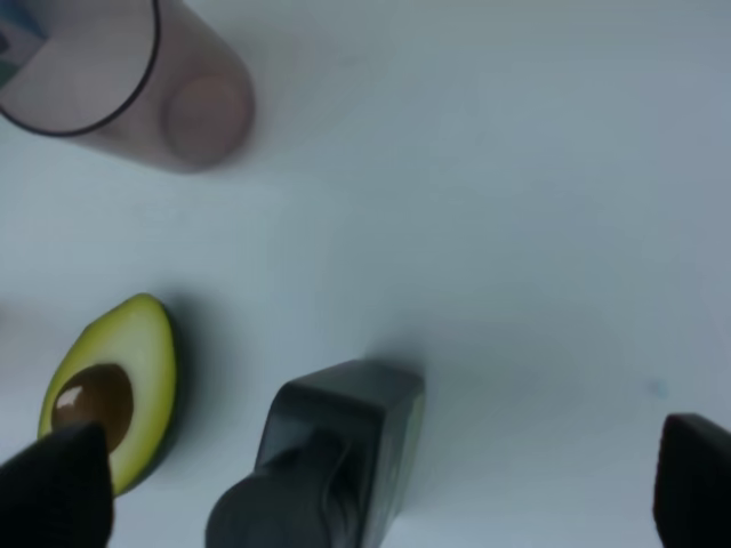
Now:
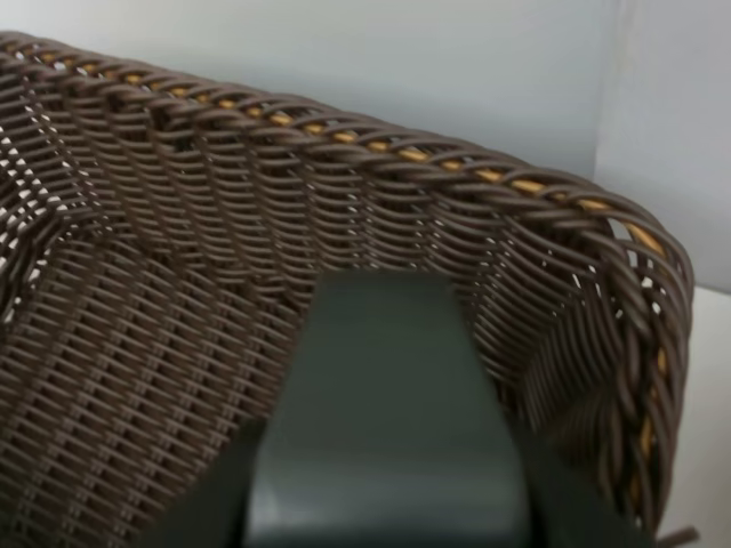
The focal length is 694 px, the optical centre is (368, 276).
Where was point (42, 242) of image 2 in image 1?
out of view
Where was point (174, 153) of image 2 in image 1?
out of view
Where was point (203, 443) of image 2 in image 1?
out of view
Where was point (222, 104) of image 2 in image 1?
out of view
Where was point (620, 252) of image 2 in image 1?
out of view
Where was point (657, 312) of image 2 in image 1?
out of view
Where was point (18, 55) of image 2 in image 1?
out of view
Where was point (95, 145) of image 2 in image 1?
out of view
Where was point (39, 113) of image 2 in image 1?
out of view
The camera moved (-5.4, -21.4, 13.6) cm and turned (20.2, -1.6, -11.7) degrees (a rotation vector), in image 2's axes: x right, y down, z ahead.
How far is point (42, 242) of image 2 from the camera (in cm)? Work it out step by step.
Same point in image 1: out of view, so can't triangulate
Estimated depth ≈ 33.5 cm
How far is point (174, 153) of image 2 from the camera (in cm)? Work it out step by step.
Same point in image 1: out of view, so can't triangulate
Estimated depth ≈ 26.5 cm
